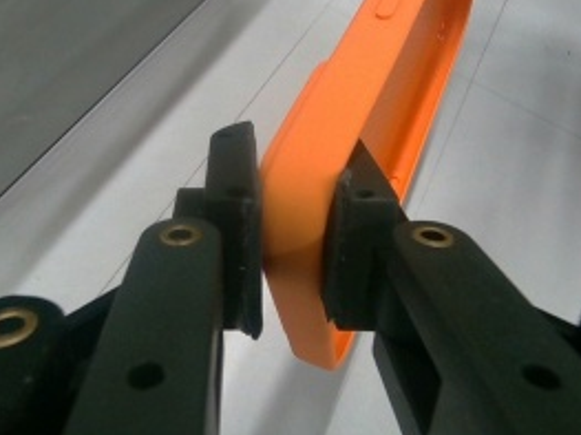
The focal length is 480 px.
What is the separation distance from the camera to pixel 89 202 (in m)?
0.185

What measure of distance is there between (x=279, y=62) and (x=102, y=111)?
0.308ft

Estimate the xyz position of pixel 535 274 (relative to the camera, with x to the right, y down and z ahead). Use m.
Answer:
(0.107, 0.025, 0.221)

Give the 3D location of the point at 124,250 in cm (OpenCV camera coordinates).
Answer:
(-6.4, 1.3, 18.0)

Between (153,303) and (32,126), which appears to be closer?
(153,303)

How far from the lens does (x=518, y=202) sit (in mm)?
240

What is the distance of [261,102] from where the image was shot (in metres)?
0.232

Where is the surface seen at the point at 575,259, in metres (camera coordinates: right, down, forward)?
(0.130, 0.019, 0.231)

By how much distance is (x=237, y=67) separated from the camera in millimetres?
239

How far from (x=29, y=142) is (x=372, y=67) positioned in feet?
0.493

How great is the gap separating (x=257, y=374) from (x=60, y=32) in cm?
18.2

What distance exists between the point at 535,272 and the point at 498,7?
18.8 centimetres

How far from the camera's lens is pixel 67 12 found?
227mm

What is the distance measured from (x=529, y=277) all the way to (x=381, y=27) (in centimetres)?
15.3

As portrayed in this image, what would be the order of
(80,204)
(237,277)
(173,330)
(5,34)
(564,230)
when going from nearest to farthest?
(173,330) < (237,277) < (80,204) < (5,34) < (564,230)

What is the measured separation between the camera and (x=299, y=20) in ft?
0.873

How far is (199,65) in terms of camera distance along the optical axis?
9.19 inches

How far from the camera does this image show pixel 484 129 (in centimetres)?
25.9

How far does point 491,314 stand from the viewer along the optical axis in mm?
57

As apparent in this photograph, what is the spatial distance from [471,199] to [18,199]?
0.199m

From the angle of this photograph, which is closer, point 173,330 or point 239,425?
point 173,330

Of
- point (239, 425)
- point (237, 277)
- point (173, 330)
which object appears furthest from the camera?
point (239, 425)
